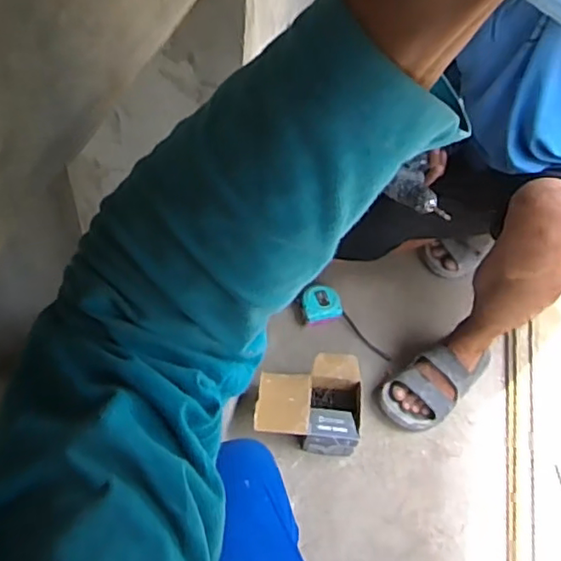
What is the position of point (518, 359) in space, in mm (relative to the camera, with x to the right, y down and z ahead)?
(497, 164, 1248)

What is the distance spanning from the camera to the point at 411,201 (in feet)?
3.321

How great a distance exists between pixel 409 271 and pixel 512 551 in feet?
1.990

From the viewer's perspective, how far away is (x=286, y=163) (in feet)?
0.655

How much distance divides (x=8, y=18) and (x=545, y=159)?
972mm

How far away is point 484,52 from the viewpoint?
0.943 meters

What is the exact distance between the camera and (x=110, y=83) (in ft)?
0.826

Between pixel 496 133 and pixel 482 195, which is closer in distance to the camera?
pixel 496 133

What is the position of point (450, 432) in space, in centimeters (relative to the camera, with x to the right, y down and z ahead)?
(31.8, 28.5, 112.3)

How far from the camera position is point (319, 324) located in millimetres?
1221

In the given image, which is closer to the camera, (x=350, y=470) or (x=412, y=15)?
(x=412, y=15)

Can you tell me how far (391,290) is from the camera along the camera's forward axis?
1.368m

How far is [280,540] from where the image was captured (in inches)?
29.38

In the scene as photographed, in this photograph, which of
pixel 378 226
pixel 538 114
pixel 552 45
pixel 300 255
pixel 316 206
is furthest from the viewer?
pixel 378 226

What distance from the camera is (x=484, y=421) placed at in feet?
3.717

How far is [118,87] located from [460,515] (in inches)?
38.92

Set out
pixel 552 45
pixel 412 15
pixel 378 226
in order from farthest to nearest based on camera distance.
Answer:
pixel 378 226, pixel 552 45, pixel 412 15

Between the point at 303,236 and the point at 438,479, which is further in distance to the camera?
the point at 438,479

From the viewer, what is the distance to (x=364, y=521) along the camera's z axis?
3.335 feet

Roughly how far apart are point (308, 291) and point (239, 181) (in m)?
1.029

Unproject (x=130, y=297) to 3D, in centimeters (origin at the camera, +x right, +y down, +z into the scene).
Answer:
(-6.2, 0.7, 24.9)

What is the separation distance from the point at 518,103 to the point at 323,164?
2.794 ft

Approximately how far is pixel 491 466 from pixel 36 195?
1065 millimetres
